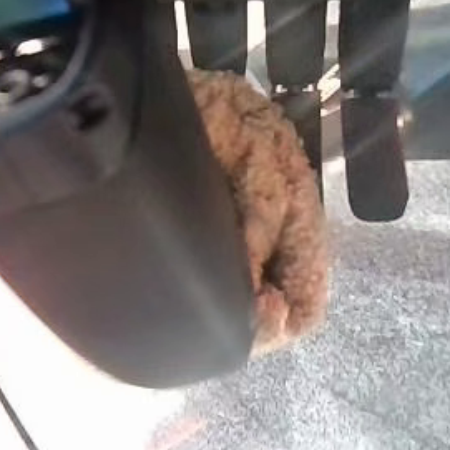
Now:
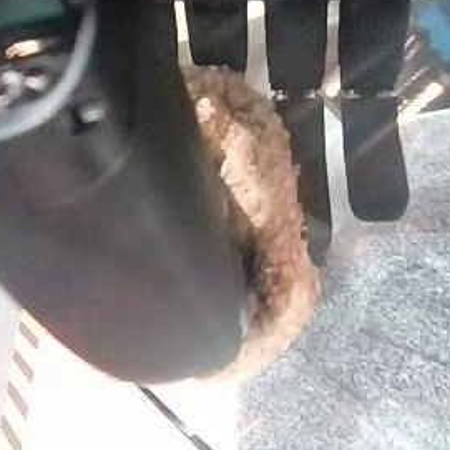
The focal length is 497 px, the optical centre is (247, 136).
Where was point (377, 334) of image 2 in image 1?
[293, 366]
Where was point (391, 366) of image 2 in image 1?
[301, 399]
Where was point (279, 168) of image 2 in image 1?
moved
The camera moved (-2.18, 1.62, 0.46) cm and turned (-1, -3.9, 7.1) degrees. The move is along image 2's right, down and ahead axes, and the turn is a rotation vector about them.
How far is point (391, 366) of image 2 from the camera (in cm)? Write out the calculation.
In image 1: (301, 399)
Lens distortion: small
Corrected for the turn = (301, 399) rotated by (1, 3.9, -7.1) degrees = (367, 380)
Shift in x = 367 − 391 = -24 px
Pixels from centre = 367 − 247 = 120 px
Depth = (focal length × move right − pixels from centre × move ahead) / shift = (497 × (-2.18) − 120 × 0.46) / (-24) = (-1083.46 − 55.2) / (-24) = -1138.66 / (-24) = 47.4 cm
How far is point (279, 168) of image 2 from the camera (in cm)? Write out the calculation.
In image 1: it moved, so can't triangulate
Depth ≈ 9.3 cm
